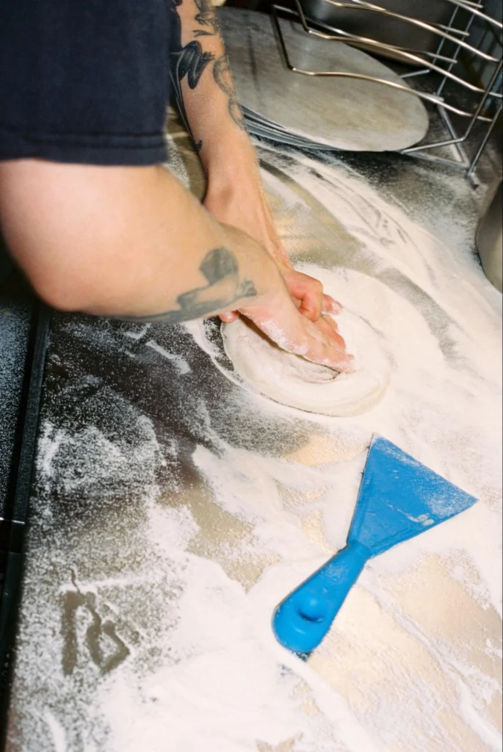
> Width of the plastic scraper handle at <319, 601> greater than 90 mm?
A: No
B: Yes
A: No
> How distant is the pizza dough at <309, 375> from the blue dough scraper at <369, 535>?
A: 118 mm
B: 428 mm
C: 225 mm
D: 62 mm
C: 225 mm
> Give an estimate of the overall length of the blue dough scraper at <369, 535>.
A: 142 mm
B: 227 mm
B: 227 mm
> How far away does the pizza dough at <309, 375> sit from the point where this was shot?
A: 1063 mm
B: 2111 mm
A: 1063 mm
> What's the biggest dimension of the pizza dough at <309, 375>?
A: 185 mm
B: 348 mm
A: 185 mm
